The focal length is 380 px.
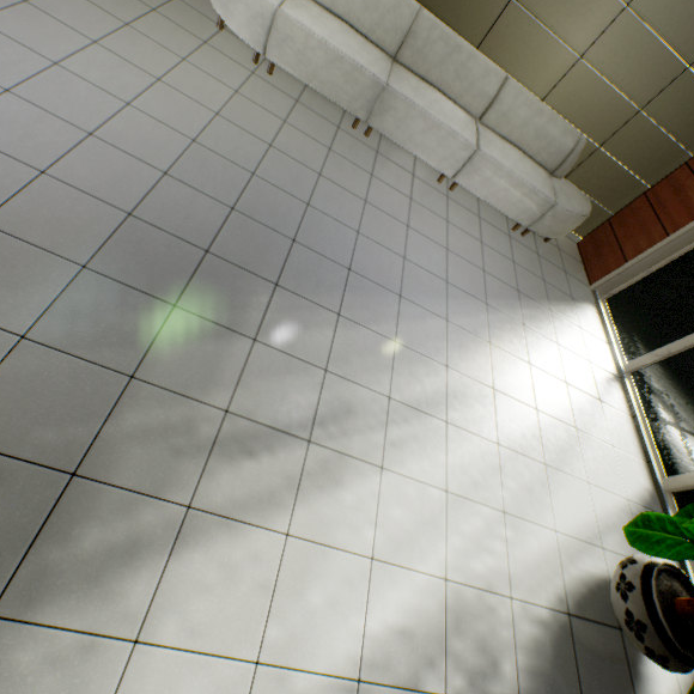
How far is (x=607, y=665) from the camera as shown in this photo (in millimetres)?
2476

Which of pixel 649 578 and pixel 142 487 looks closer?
pixel 142 487

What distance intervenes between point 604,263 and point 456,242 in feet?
8.54

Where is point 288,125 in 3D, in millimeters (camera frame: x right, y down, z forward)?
(-571, -2187, 3733)

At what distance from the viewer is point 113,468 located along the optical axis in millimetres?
1727

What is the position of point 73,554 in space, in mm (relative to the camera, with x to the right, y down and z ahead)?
(-1086, 823, 1531)

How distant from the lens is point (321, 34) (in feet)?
12.0

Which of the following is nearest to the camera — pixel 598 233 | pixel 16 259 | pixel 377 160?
pixel 16 259

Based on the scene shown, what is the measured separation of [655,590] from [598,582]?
39cm

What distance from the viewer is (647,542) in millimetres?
2294

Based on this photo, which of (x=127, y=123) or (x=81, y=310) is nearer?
(x=81, y=310)

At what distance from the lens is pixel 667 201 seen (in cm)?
480

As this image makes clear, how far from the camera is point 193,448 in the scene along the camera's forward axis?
193 centimetres

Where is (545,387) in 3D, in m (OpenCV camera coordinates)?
(1.88, 0.38, 3.65)

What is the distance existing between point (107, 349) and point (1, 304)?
19.5 inches

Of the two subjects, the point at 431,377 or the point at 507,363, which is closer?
the point at 431,377

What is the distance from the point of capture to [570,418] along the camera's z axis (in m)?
3.59

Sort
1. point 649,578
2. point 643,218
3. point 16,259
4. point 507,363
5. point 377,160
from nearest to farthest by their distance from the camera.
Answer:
point 16,259, point 649,578, point 507,363, point 377,160, point 643,218

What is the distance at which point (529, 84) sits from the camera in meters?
4.41

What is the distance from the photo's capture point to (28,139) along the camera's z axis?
2306 mm

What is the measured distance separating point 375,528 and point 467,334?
6.41 feet

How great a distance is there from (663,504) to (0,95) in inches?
239

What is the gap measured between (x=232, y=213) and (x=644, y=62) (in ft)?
15.5
